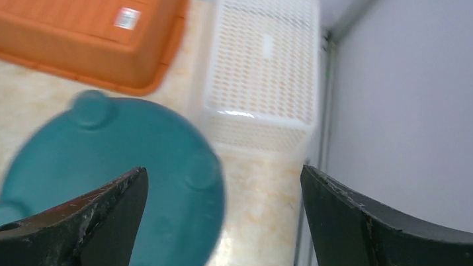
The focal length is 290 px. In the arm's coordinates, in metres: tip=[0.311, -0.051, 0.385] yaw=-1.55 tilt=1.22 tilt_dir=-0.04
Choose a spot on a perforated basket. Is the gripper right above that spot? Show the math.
Perforated basket: at (253, 106)
Going straight down, the gripper lands at: (204, 197)
Error right in the image ≈ 0.090 m
Error up in the image ≈ 0.168 m
Image right, in the arm's axes = (cos(yaw), sin(yaw)) = (cos(-1.55), sin(-1.55)) = (0.021, -1.000)
Image up, in the arm's axes = (-sin(yaw), cos(yaw)) = (1.000, 0.021)
Move = error right × image right + error up × image up = 0.090 × (0.021, -1.000) + 0.168 × (1.000, 0.021) = (0.170, -0.086) m
Goal = tip + move = (0.311, -0.051) + (0.170, -0.086) = (0.481, -0.137) m
Length of the move = √(0.170² + (-0.086)²) = 0.191 m
Lined up (within 0.02 m)? 0.191 ≥ 0.02, so no
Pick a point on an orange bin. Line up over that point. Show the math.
Orange bin: at (88, 27)
Going straight down, the gripper lands at: (204, 197)
Error right in the image ≈ -0.183 m
Error up in the image ≈ 0.283 m
Image right, in the arm's axes = (cos(yaw), sin(yaw)) = (cos(-1.55), sin(-1.55)) = (0.021, -1.000)
Image up, in the arm's axes = (-sin(yaw), cos(yaw)) = (1.000, 0.021)
Move = error right × image right + error up × image up = -0.183 × (0.021, -1.000) + 0.283 × (1.000, 0.021) = (0.279, 0.189) m
Goal = tip + move = (0.311, -0.051) + (0.279, 0.189) = (0.590, 0.138) m
Length of the move = √(0.279² + 0.189²) = 0.337 m
Already lined up (within 0.02 m)? 0.337 ≥ 0.02, so no
